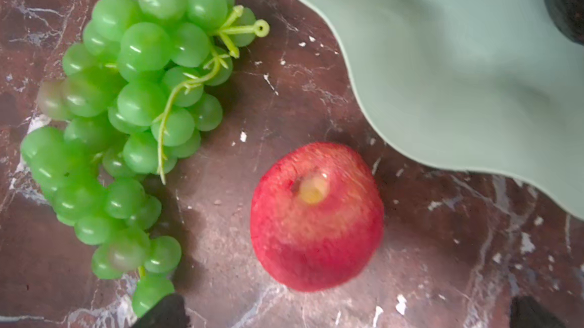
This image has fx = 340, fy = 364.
Going by the picture from the wrist, should the gripper shift up or shift down to point at the pale green fruit bowl located at (500, 84)?
=> Up
Which way is the red apple located at (316, 218) from the fingertips, left or right, and how far? Measure in mm. Roughly is fine.
=> Left: 8 mm
How much must you move, and which ways, to put your fingers on the green grapes located at (133, 115)? Measure in mm. Roughly is fine.
=> Left: 85 mm; up: 23 mm; forward: 67 mm
Please say whether the pale green fruit bowl located at (500, 84) lies to the right of the robot's hand.
=> Yes
Would a 210 mm advance of the TCP along its approach vector fall short of the pale green fruit bowl located at (500, 84)?
=> No
